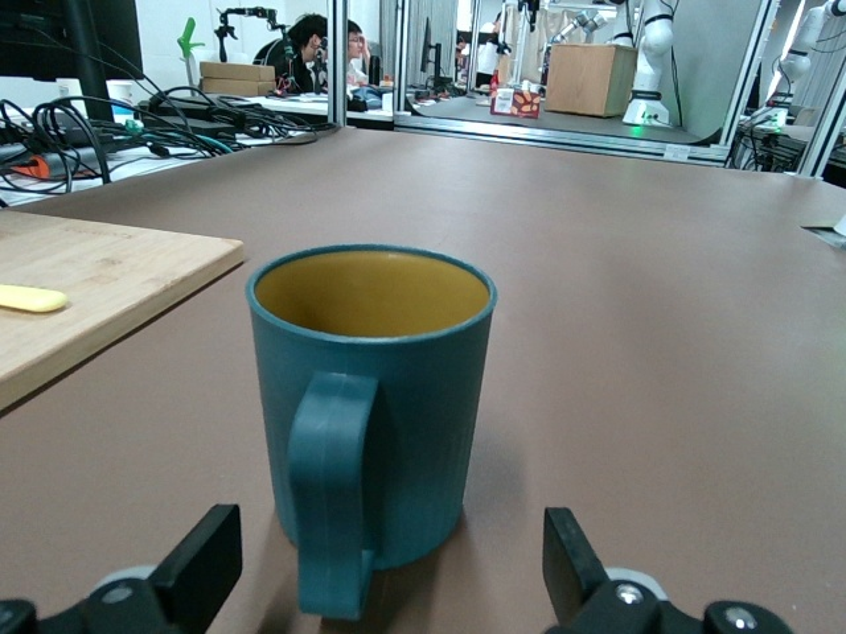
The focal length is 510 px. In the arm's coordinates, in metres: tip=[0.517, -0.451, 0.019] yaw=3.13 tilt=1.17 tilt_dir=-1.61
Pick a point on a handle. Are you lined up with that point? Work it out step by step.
Handle: pixel (333, 415)
Spot straight below the gripper: (394, 516)
Offset right in the image ~ -0.015 m
Offset up in the image ~ -0.016 m (as if seen from straight overhead; perspective puts the point's pixel above the landing spot)
Image right, in the arm's axes = (cos(yaw), sin(yaw)) = (cos(3.13), sin(3.13)) = (-1.000, 0.012)
Image up, in the arm's axes = (-sin(yaw), cos(yaw)) = (-0.012, -1.000)
Move = offset right * image right + offset up * image up = -0.015 * (-1.000, 0.012) + (-0.016) * (-0.012, -1.000) = (0.015, 0.016) m
Goal = tip + move = (0.517, -0.451) + (0.015, 0.016) = (0.532, -0.435) m
Distance to move = sqrt(0.015**2 + 0.016**2) = 0.022 m
Lined up (within 0.02 m)? 0.022 >= 0.02, so no
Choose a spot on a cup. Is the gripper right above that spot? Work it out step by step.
Cup: pixel (324, 337)
Spot straight below the gripper: (394, 516)
Offset right in the image ~ -0.020 m
Offset up in the image ~ 0.003 m
Image right, in the arm's axes = (cos(yaw), sin(yaw)) = (cos(3.13), sin(3.13)) = (-1.000, 0.012)
Image up, in the arm's axes = (-sin(yaw), cos(yaw)) = (-0.012, -1.000)
Move = offset right * image right + offset up * image up = -0.020 * (-1.000, 0.012) + 0.003 * (-0.012, -1.000) = (0.020, -0.003) m
Goal = tip + move = (0.517, -0.451) + (0.020, -0.003) = (0.537, -0.454) m
Distance to move = sqrt(0.020**2 + (-0.003)**2) = 0.02022 m
Lined up (within 0.02 m)? 0.02022 >= 0.02, so no
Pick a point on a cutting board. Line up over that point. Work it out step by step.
Cutting board: pixel (119, 274)
Spot straight below the gripper: (394, 516)
Offset right in the image ~ -0.205 m
Offset up in the image ~ 0.217 m
Image right, in the arm's axes = (cos(yaw), sin(yaw)) = (cos(3.13), sin(3.13)) = (-1.000, 0.012)
Image up, in the arm's axes = (-sin(yaw), cos(yaw)) = (-0.012, -1.000)
Move = offset right * image right + offset up * image up = -0.205 * (-1.000, 0.012) + 0.217 * (-0.012, -1.000) = (0.202, -0.219) m
Goal = tip + move = (0.517, -0.451) + (0.202, -0.219) = (0.719, -0.670) m
Distance to move = sqrt(0.202**2 + (-0.219)**2) = 0.298 m
Lined up before moving (within 0.02 m)? 0.298 >= 0.02, so no
